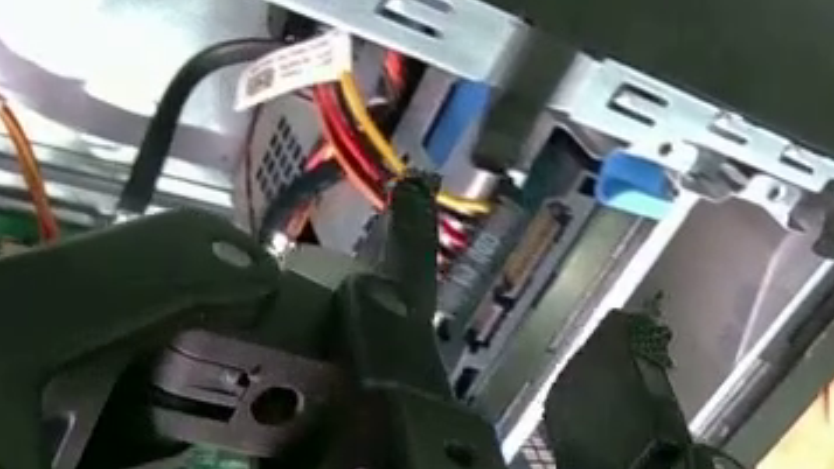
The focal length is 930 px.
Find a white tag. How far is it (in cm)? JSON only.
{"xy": [311, 61], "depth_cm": 17.5}
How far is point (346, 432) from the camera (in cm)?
9.7
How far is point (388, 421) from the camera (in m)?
0.090
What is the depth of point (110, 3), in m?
0.280
